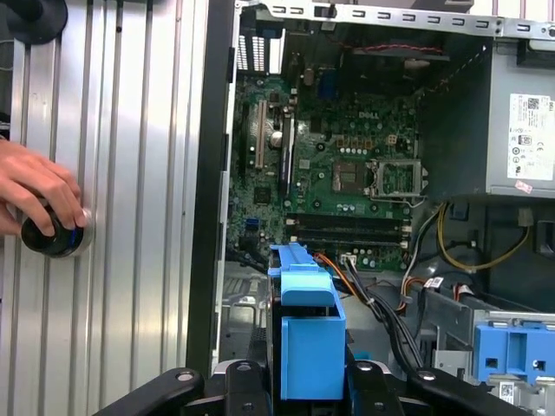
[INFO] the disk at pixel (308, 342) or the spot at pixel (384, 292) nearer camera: the disk at pixel (308, 342)
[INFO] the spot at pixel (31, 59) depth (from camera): 460 mm
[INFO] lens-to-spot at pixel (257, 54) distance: 388 mm
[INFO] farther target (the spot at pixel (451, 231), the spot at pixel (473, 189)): the spot at pixel (451, 231)
